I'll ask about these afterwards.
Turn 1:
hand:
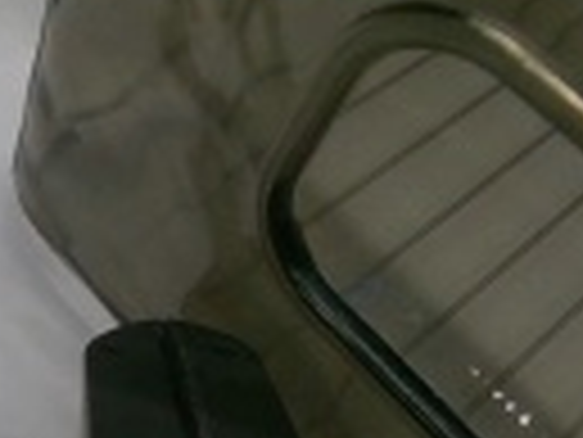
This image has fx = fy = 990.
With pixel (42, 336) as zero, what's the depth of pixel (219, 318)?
-2.0 cm

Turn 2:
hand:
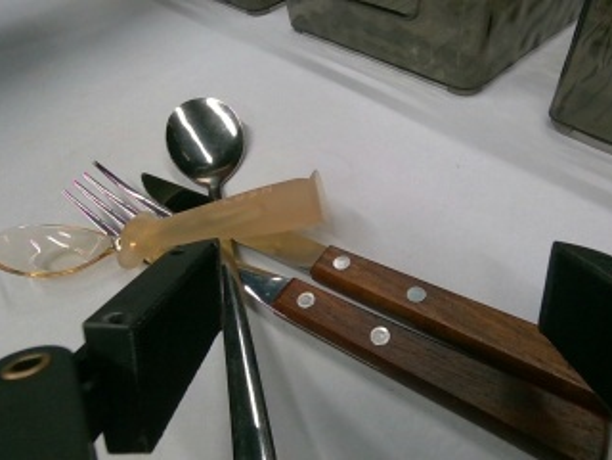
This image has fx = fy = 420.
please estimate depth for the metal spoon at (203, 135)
20.2 cm

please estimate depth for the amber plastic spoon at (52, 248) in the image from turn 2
18.2 cm

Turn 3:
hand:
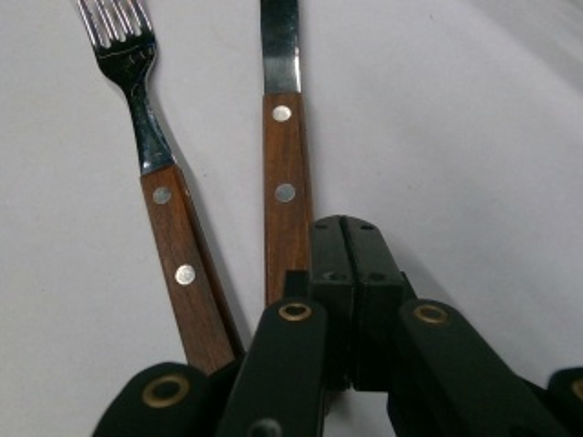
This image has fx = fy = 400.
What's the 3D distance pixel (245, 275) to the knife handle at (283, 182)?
3.0 cm

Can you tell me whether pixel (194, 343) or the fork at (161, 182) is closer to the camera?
Pixel (194, 343)

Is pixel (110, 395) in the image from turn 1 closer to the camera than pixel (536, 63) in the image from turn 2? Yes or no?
Yes

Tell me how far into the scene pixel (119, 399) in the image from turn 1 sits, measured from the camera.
8.1 cm

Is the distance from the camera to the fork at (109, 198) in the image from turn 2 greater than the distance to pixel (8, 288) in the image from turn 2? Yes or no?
Yes

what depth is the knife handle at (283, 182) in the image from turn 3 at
12.2 cm

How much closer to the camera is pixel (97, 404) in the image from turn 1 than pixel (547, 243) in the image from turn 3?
3.0 cm

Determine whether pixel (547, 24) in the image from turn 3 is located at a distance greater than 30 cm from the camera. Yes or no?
No

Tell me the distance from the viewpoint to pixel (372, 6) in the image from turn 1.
7.2 cm

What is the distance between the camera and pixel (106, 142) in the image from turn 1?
10.1 cm

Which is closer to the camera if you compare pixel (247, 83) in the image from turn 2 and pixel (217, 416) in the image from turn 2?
Pixel (217, 416) in the image from turn 2

